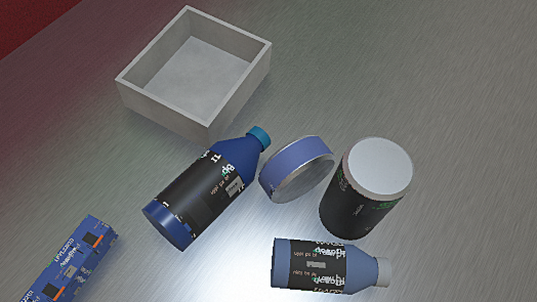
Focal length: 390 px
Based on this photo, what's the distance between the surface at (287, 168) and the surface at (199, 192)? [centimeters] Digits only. 9
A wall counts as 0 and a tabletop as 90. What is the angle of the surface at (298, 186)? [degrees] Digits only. 0
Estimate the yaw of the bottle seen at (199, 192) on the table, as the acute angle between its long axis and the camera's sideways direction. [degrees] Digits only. 50
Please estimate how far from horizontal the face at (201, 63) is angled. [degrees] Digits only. 0
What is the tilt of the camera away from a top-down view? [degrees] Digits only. 31
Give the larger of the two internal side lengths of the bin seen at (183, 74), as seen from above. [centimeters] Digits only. 14
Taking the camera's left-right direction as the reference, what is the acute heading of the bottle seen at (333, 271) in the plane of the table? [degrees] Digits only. 3
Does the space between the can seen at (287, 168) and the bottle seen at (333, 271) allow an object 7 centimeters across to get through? No.
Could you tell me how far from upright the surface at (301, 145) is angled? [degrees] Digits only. 85
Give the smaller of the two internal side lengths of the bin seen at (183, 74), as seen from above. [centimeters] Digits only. 12
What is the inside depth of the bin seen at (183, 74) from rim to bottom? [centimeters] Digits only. 5
